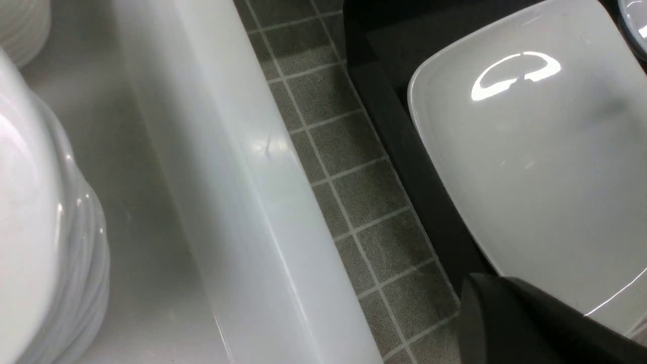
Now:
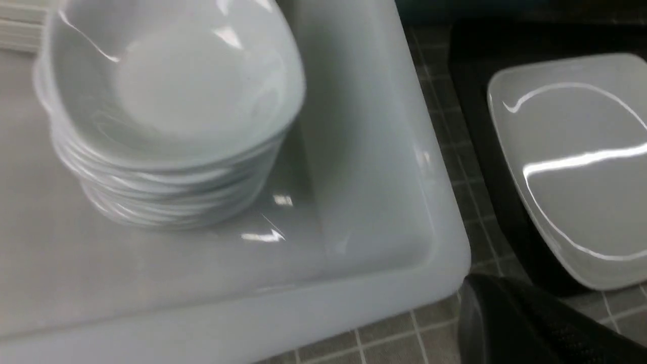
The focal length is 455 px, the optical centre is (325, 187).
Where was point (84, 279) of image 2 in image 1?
out of view
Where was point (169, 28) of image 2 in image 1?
out of view
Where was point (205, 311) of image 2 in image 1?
out of view
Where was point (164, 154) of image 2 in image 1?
out of view
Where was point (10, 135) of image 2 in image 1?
out of view
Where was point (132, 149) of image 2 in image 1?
out of view
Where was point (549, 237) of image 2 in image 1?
[518, 263]
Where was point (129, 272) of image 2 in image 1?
out of view
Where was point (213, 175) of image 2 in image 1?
out of view
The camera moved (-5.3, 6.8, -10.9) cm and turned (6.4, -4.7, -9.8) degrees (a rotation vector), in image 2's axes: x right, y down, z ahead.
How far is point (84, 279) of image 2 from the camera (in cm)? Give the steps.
In image 1: out of view, so can't triangulate
Depth ≈ 30.5 cm
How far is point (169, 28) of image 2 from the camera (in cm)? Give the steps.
In image 1: out of view, so can't triangulate
Depth ≈ 27.0 cm
